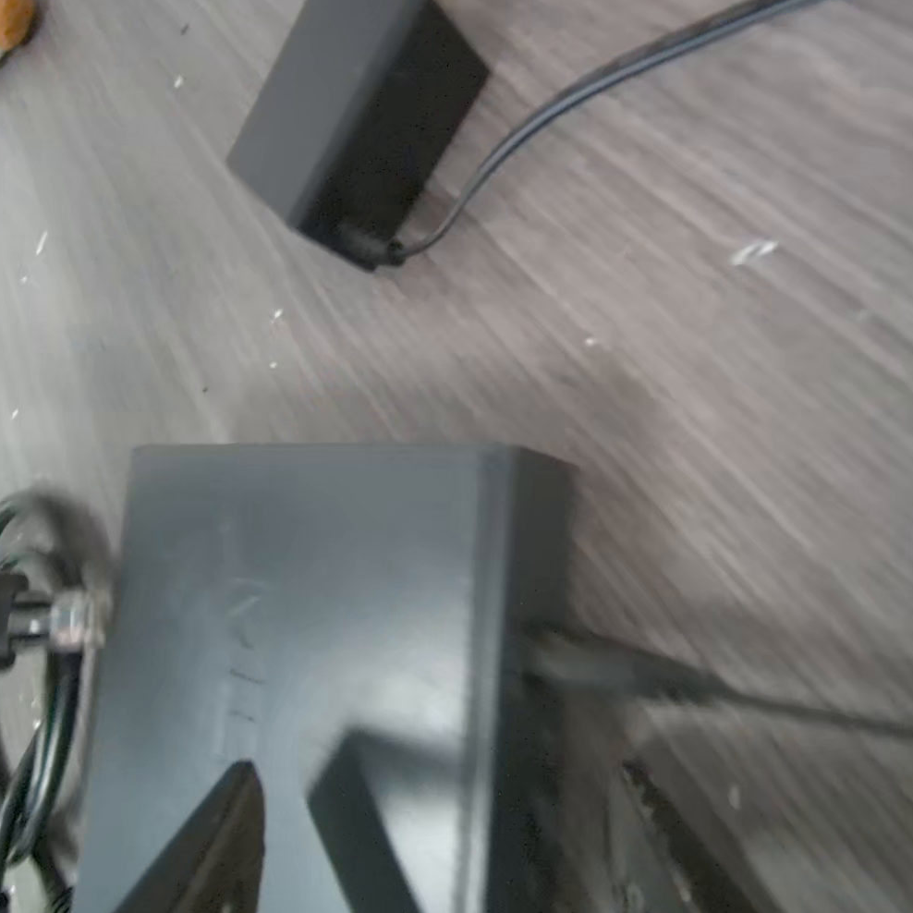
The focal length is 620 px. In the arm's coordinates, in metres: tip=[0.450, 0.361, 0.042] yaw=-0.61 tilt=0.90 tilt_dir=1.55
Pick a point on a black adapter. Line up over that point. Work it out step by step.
Black adapter: at (357, 100)
Spot straight below the gripper: (433, 794)
Gap right in the picture ≈ -0.011 m
Gap up in the picture ≈ 0.115 m
Picture right, in the arm's axes = (cos(yaw), sin(yaw)) = (cos(-0.61), sin(-0.61)) = (0.820, -0.573)
Picture up, in the arm's axes = (-sin(yaw), cos(yaw)) = (0.573, 0.820)
Move = gap right × picture right + gap up × picture up = -0.011 × (0.820, -0.573) + 0.115 × (0.573, 0.820) = (0.057, 0.101) m
Goal = tip + move = (0.450, 0.361) + (0.057, 0.101) = (0.507, 0.462) m
Length of the move = √(0.057² + 0.101²) = 0.116 m
Lined up before moving (within 0.02 m)? 0.116 ≥ 0.02, so no
